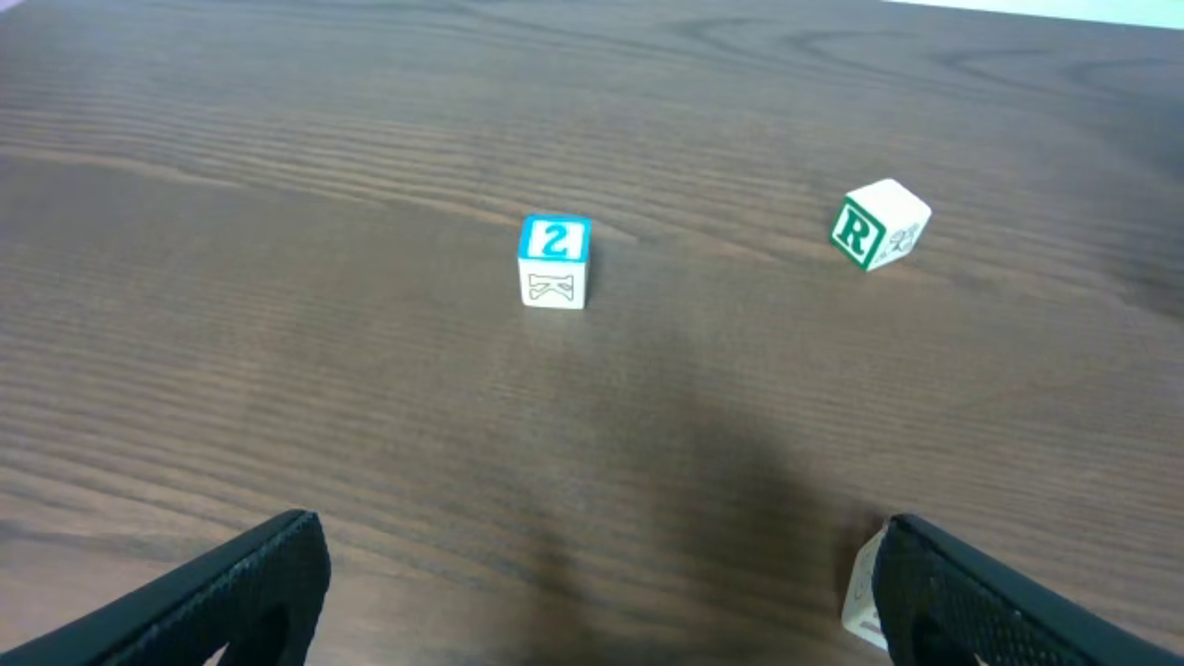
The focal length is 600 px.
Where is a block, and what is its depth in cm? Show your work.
Location: (881, 221)
Edge pixels: (852, 258), (904, 189)
Size in pixels = sqrt((904 - 852)^2 + (258 - 189)^2) = 86 px
Real size: about 4.0 cm
Distance from the camera = focal length * real size / size in pixels = 600 * 4.0 / 86 = 27.9 cm
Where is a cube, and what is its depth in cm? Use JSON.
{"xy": [861, 616], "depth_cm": 18.9}
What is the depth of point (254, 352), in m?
0.259
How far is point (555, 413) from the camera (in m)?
0.244
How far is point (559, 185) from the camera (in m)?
0.336
